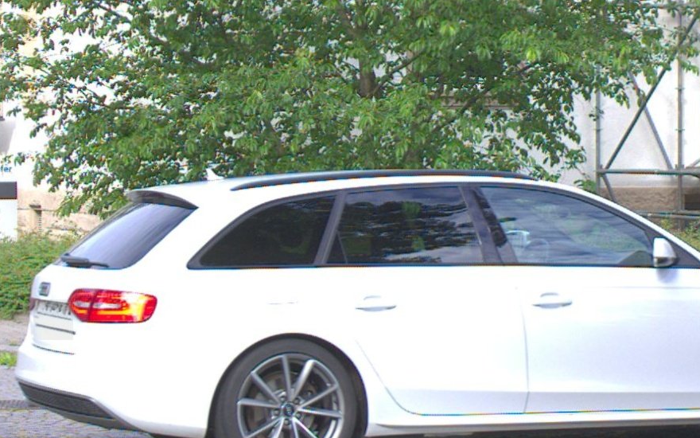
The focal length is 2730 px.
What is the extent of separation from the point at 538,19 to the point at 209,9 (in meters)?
3.13

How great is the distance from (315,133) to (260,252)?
14.9m

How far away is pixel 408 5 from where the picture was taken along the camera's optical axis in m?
27.3

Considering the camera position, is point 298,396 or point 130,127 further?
point 130,127

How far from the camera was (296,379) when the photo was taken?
12469 mm

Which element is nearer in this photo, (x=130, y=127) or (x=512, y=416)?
(x=512, y=416)

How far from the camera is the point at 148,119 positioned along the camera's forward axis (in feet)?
88.7

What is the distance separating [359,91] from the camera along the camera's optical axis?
2609cm

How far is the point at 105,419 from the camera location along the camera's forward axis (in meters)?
12.2

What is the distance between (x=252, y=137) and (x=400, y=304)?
1593 centimetres

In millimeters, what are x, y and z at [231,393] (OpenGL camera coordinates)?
(-540, -784, -12359)

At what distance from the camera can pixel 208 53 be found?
26685 millimetres

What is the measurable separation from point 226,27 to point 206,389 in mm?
14235

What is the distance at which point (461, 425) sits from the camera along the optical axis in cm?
1273

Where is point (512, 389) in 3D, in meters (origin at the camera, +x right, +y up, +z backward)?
(0.76, -0.79, -12.78)

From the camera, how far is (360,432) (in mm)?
12607

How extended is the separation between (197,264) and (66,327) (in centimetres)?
66

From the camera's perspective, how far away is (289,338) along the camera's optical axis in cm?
1243

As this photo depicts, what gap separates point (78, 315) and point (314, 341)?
1.15m

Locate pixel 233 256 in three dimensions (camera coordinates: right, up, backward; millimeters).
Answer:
(-530, -166, -12412)
